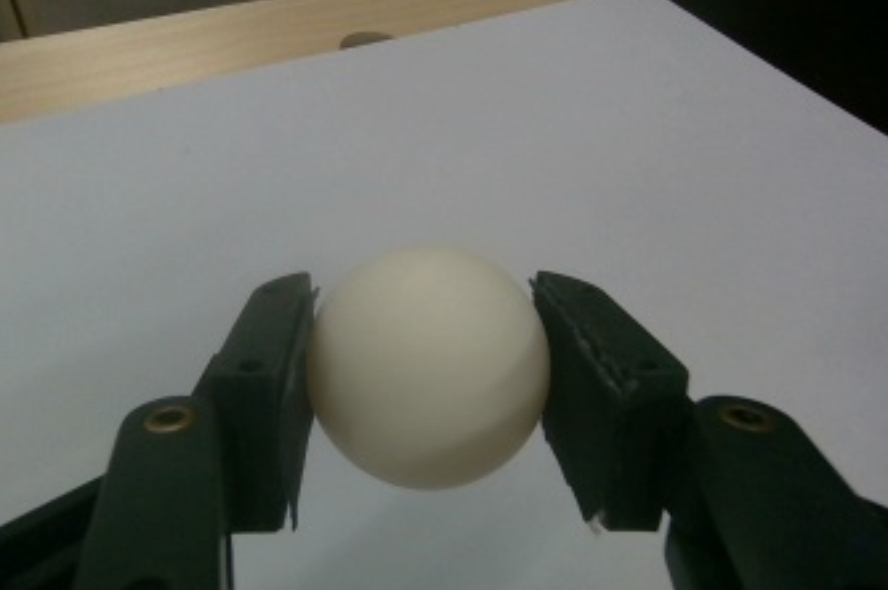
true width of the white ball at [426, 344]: 4 centimeters
